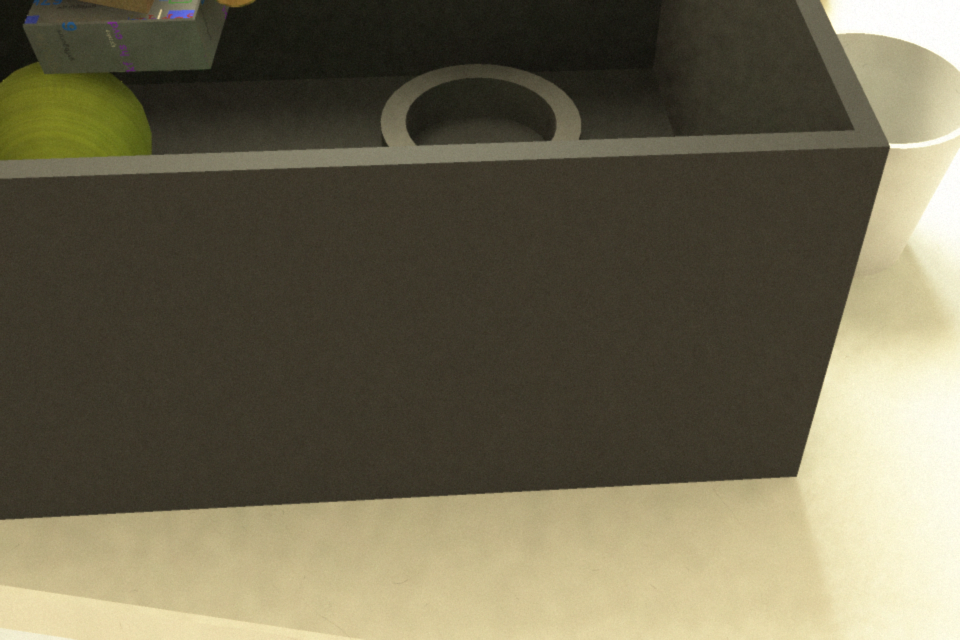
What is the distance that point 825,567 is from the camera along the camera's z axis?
54.4 cm

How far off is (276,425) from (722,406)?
0.171 m

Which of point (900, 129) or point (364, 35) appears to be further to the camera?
point (364, 35)

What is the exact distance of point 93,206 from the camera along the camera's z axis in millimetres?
446

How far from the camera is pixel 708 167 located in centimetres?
45.6

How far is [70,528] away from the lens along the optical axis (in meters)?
0.550

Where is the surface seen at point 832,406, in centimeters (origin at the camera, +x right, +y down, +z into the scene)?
(15.3, 3.7, 60.4)

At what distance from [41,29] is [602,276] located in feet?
0.934

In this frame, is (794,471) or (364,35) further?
(364,35)

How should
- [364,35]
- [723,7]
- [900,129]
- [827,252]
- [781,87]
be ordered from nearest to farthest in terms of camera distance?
1. [827,252]
2. [781,87]
3. [723,7]
4. [900,129]
5. [364,35]

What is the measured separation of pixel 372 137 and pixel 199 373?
0.257 m

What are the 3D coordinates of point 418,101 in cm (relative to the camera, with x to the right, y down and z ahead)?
(-3.2, -11.2, 71.6)

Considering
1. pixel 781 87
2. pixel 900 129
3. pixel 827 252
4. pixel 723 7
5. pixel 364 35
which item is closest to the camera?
pixel 827 252

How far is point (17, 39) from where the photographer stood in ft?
2.402

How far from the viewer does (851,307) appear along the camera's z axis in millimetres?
649

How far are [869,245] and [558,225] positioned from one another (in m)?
0.234

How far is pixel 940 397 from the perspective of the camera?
61.0 cm

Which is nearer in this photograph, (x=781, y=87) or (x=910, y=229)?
(x=781, y=87)

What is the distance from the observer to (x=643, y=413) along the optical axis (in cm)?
53.9

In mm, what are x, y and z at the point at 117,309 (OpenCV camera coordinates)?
(-124, -4, 478)

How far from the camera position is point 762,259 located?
48.7cm

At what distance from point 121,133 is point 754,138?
0.308 meters

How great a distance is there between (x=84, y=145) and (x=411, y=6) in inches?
7.96
